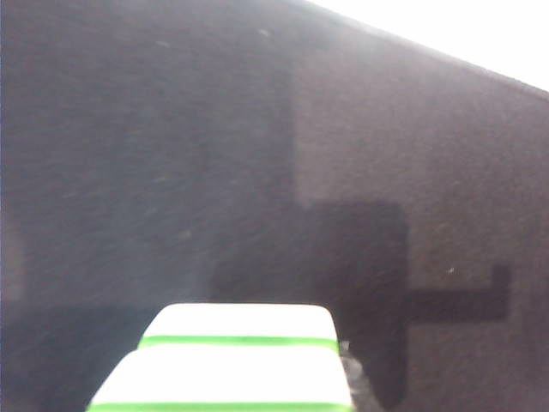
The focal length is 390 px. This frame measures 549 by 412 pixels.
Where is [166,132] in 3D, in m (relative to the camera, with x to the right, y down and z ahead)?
(-0.035, -0.023, 0.119)

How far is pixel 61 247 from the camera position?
0.12 m

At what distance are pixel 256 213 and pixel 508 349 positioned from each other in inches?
3.69

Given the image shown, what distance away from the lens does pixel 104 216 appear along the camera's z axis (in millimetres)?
119

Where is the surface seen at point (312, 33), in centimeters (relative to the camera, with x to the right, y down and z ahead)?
(0.9, -5.3, 12.0)

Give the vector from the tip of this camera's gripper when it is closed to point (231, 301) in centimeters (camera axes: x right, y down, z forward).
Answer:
(-0.7, -0.8, 2.7)

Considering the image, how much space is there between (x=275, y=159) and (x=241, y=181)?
13 millimetres

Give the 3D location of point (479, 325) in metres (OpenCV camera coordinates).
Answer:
(0.064, 0.039, 0.127)

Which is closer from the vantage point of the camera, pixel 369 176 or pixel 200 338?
pixel 200 338

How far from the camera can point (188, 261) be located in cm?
12.0

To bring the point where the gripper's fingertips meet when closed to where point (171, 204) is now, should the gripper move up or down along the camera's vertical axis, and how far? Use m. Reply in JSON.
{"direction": "up", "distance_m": 0.039}

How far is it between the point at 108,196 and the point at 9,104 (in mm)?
39

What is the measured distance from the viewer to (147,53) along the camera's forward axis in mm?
117

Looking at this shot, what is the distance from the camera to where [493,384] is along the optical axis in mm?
129

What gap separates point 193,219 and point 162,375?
0.06 meters

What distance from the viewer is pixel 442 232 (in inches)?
4.92

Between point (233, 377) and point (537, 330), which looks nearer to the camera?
point (233, 377)

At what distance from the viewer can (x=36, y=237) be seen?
11.8 centimetres

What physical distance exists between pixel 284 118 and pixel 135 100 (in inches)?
1.78

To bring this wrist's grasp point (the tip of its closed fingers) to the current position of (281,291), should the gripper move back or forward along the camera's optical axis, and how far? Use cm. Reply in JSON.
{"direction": "forward", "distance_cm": 2.8}

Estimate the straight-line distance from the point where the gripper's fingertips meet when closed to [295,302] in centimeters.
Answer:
3.2

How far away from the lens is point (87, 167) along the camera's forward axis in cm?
11.8

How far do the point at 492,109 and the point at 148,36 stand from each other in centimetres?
10.9

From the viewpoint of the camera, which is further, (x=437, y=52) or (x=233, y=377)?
(x=437, y=52)

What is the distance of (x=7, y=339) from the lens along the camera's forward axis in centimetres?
11.8
